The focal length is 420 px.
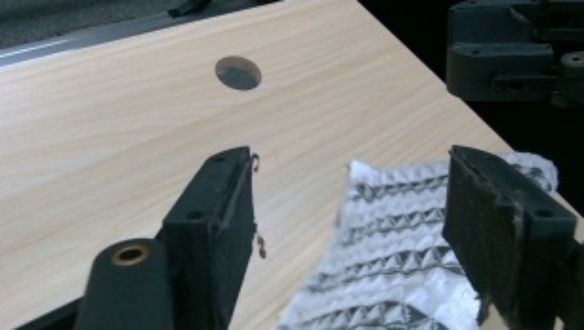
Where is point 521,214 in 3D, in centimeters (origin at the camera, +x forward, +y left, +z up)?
(6.9, -3.9, -0.9)

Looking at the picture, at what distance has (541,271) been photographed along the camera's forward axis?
0.226 ft

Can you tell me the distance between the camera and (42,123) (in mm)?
342

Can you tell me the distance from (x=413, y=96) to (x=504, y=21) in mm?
317

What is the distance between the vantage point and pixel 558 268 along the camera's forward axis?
0.221 ft

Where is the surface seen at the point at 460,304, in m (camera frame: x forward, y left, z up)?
(0.134, -0.055, -0.046)

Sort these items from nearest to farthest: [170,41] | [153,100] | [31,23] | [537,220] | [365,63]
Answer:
[537,220] → [153,100] → [170,41] → [365,63] → [31,23]

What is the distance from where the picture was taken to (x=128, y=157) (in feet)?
1.14

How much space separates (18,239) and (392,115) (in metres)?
0.37

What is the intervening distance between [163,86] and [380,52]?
11.21 inches

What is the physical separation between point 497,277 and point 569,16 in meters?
0.17

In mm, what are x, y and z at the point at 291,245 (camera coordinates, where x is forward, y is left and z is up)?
(347, 0, -66)

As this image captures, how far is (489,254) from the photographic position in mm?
80

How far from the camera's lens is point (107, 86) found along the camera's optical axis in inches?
14.93

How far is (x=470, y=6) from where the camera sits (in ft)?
0.64

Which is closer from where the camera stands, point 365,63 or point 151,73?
point 151,73

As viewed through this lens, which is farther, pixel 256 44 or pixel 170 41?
pixel 256 44

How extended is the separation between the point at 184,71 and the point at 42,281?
222mm

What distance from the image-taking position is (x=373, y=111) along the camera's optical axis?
467 millimetres

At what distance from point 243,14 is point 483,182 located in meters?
0.46

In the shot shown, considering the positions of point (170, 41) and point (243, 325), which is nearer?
point (243, 325)

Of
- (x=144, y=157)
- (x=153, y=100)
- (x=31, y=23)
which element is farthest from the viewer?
(x=31, y=23)

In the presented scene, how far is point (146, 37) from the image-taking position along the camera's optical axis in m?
0.43
